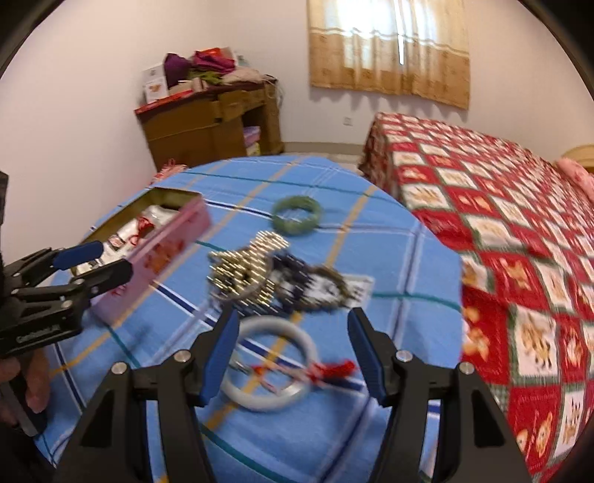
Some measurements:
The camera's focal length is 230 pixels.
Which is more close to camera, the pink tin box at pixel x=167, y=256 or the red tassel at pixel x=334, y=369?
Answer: red tassel
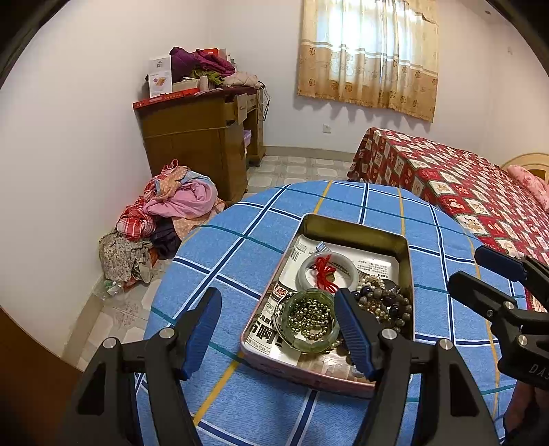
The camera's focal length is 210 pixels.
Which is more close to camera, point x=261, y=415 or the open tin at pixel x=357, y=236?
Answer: point x=261, y=415
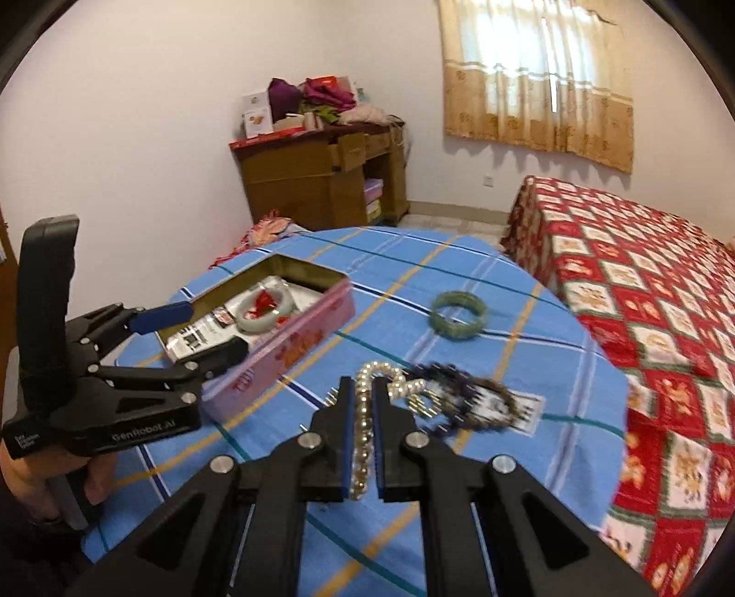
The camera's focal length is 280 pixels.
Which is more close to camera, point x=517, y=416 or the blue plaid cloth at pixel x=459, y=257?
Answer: point x=517, y=416
